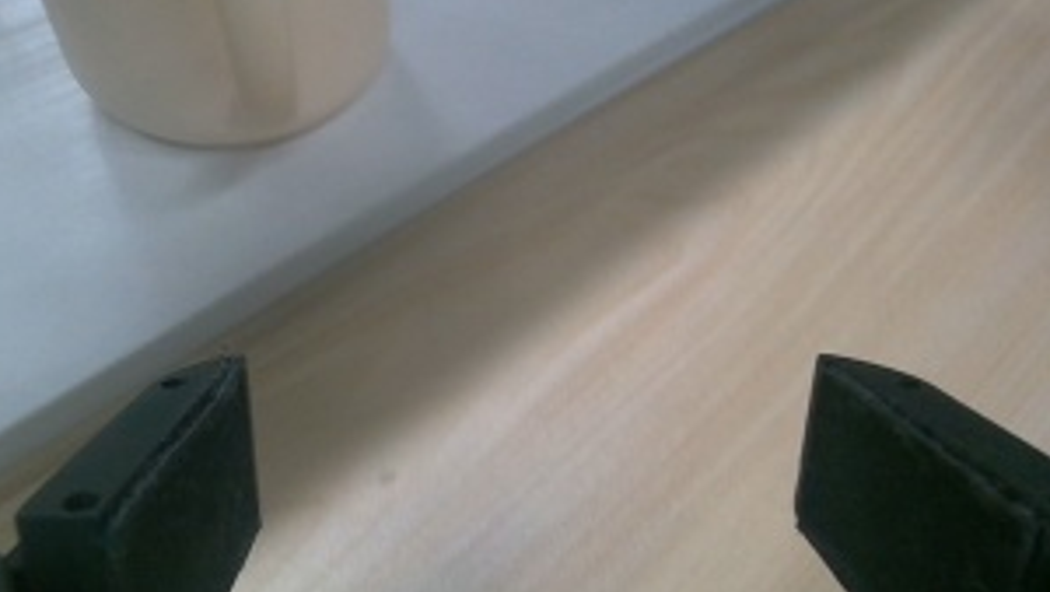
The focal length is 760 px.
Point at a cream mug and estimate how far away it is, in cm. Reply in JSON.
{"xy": [222, 29], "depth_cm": 16.5}
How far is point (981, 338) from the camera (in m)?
0.19
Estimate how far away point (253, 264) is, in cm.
17.7
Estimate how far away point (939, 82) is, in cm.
25.1
